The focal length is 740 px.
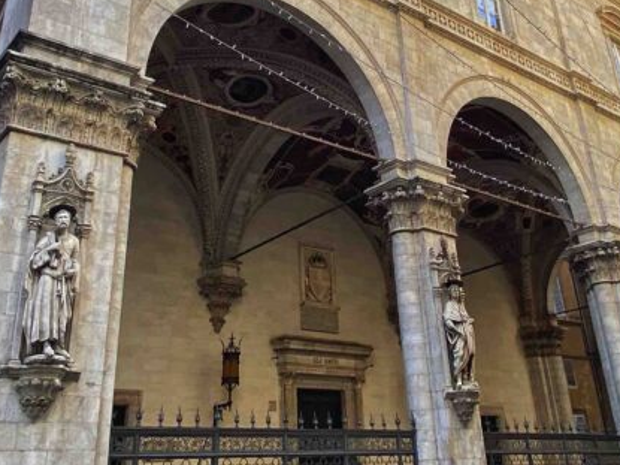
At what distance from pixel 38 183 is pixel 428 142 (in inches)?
238

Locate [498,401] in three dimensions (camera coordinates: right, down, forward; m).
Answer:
(4.53, 3.94, 18.31)

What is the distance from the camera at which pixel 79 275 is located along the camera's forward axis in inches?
280

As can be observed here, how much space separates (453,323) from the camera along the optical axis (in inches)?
391

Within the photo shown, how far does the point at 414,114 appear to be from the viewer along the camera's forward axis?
11120 millimetres

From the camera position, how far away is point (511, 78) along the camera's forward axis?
1354 cm

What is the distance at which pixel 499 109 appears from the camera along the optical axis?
44.2ft

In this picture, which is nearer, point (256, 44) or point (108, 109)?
point (108, 109)

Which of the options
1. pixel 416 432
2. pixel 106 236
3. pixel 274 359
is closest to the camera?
pixel 106 236

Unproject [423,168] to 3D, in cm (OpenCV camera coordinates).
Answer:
(167, -98, 1074)

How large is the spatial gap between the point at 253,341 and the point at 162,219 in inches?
117

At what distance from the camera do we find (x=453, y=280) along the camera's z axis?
10243 mm

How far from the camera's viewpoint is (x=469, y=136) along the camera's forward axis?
16344 mm

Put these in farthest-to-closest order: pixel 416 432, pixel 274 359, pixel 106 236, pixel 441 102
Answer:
1. pixel 274 359
2. pixel 441 102
3. pixel 416 432
4. pixel 106 236

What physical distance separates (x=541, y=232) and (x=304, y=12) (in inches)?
437

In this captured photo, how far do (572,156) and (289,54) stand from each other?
19.2 feet

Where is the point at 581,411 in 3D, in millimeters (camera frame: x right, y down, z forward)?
(7135, 4570, 19954)

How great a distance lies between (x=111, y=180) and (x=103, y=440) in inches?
97.2

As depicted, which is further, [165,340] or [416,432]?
[165,340]

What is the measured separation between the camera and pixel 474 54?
12933 mm

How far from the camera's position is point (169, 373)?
13648 millimetres

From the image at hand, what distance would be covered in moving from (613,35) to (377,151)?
402 inches

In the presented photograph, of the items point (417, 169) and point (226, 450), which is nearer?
point (226, 450)
